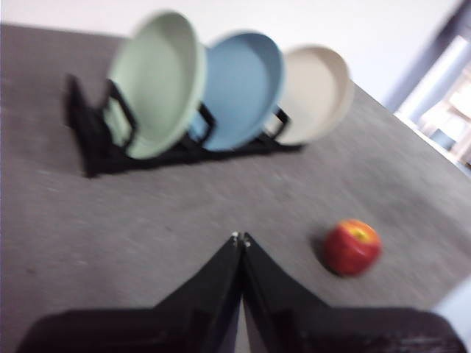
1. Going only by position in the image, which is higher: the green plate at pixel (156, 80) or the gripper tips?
The green plate at pixel (156, 80).
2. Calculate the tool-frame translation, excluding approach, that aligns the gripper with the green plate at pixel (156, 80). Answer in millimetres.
Left by 119 millimetres, up by 34 millimetres.
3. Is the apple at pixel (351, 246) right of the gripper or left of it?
Right.
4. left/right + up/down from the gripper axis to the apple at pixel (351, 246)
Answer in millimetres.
Right by 138 millimetres, down by 156 millimetres.
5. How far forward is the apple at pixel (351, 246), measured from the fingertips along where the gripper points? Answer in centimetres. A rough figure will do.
25 centimetres.
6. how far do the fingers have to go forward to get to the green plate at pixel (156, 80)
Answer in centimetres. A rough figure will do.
38 centimetres.
